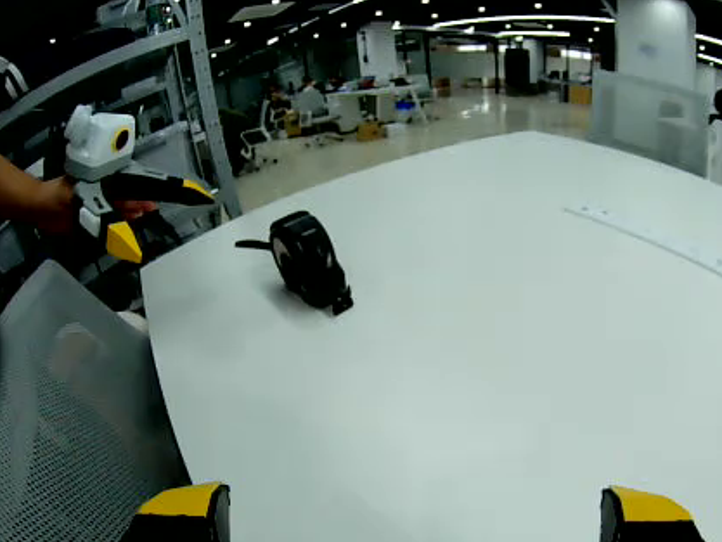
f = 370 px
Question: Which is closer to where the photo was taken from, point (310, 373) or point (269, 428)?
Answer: Point (269, 428).

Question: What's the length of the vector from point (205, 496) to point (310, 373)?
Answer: 196 mm.

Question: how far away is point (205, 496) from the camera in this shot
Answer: 93 mm.

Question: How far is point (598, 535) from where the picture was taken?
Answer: 128 mm.

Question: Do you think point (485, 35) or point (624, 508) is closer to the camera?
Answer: Point (624, 508).

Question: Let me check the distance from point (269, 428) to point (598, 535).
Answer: 228 mm.

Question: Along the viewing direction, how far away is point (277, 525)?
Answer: 176 mm.

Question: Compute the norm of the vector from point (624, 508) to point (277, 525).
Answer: 187 mm.

